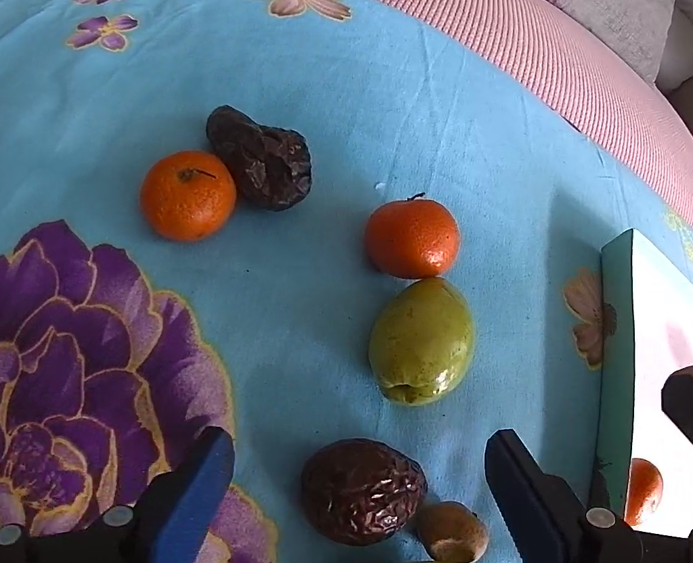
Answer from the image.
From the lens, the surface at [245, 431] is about 13 centimeters away.
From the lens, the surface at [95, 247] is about 14 centimeters away.
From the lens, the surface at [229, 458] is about 11 centimeters away.
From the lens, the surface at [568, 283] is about 23 centimeters away.
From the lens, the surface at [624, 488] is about 14 centimeters away.
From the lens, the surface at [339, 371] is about 15 centimeters away.
